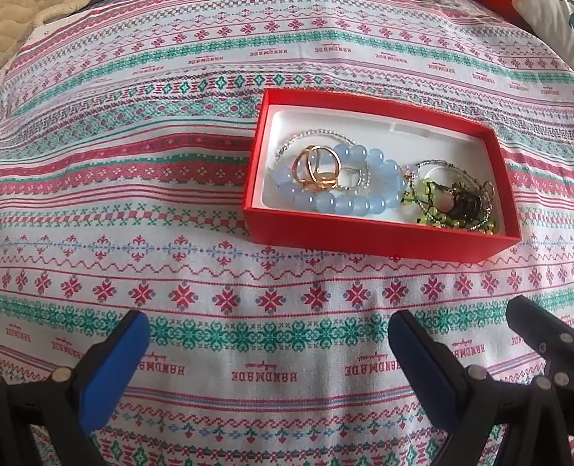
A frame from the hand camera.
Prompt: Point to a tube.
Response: Not in view

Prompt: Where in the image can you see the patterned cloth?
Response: (141,201)

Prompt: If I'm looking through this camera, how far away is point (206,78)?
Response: 9.3 in

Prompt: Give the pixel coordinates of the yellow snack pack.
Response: No yellow snack pack in view

